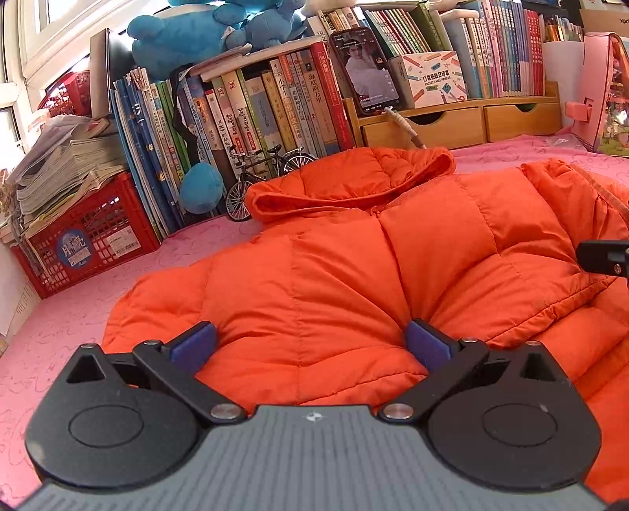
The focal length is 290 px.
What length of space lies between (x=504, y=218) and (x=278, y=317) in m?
0.136

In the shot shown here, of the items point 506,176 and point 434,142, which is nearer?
point 506,176

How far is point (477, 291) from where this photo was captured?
13.3cm

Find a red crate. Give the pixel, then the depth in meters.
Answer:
[91,235], 0.406 meters

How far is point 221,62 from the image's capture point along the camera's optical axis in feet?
1.205

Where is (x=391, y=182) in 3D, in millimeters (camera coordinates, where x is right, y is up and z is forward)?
(82, 76, 297)

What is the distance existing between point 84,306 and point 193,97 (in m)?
0.360

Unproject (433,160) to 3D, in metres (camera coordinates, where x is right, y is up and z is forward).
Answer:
(0.124, 0.098, 0.276)

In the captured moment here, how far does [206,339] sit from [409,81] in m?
0.451

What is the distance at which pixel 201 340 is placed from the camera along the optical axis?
0.387 ft

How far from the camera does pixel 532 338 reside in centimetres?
10.4

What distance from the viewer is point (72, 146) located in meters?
0.295

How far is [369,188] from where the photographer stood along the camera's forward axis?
11.75 inches

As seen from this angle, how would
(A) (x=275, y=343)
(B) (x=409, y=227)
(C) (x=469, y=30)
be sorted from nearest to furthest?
(A) (x=275, y=343), (B) (x=409, y=227), (C) (x=469, y=30)

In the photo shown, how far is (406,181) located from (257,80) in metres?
0.311

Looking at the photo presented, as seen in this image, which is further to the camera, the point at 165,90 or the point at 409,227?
the point at 165,90

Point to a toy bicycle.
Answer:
(238, 199)

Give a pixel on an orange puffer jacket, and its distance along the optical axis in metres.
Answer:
(354, 267), 0.157 metres

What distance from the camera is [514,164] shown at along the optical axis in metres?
0.346

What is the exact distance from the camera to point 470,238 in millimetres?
145
